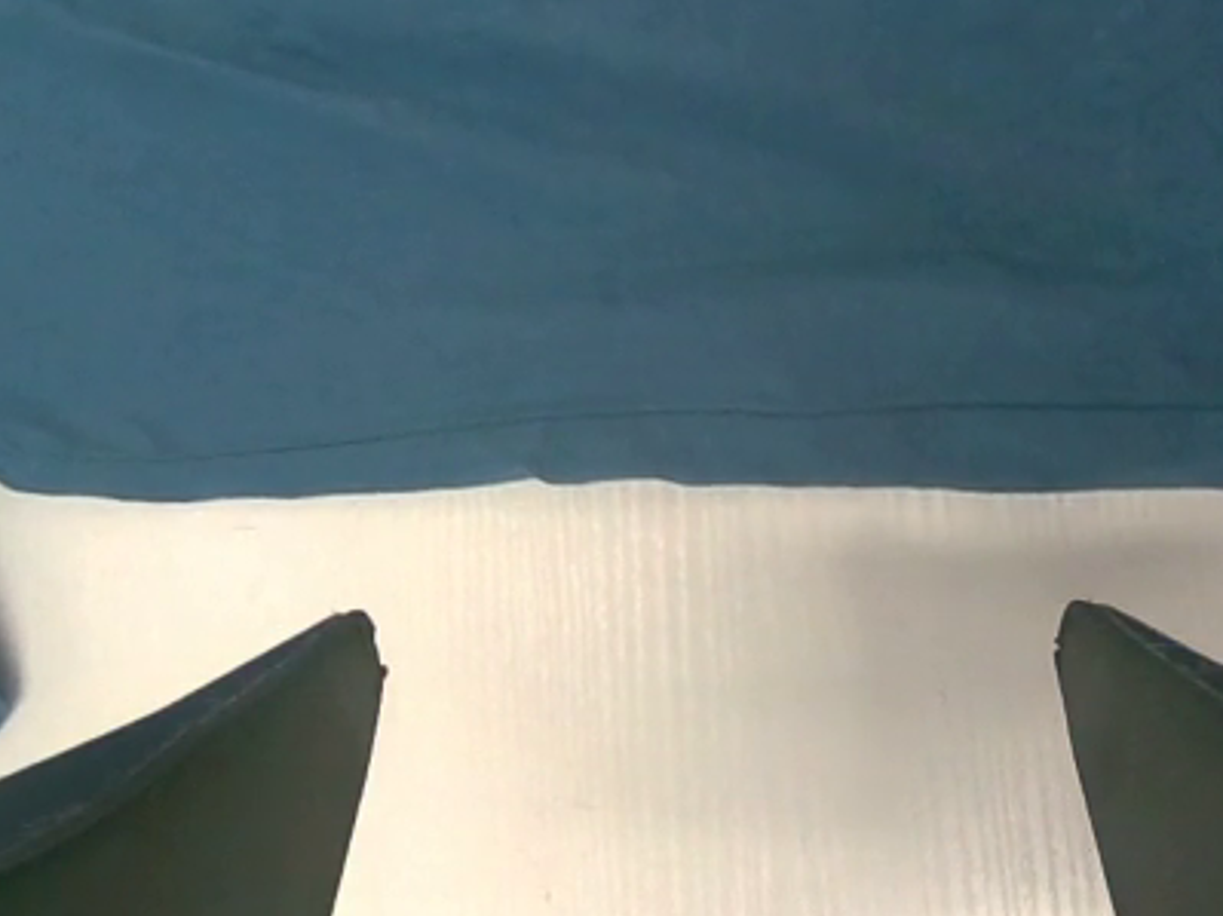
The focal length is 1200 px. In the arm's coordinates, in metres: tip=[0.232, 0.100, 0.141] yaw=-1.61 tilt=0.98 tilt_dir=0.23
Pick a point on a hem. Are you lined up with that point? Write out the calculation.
Hem: at (663, 451)
Spot straight below the gripper: (936, 581)
Gap right in the image ≈ -0.067 m
Gap up in the image ≈ 0.031 m
Image right, in the arm's axes = (cos(yaw), sin(yaw)) = (cos(-1.61), sin(-1.61)) = (-0.039, -0.999)
Image up, in the arm's axes = (-sin(yaw), cos(yaw)) = (0.999, -0.039)
Move = gap right × image right + gap up × image up = -0.067 × (-0.039, -0.999) + 0.031 × (0.999, -0.039) = (0.034, 0.066) m
Target = tip + move = (0.232, 0.100) + (0.034, 0.066) = (0.266, 0.166) m
Distance to move = √(0.034² + 0.066²) = 0.074 m
Lined up (within 0.02 m)? 0.074 ≥ 0.02, so no
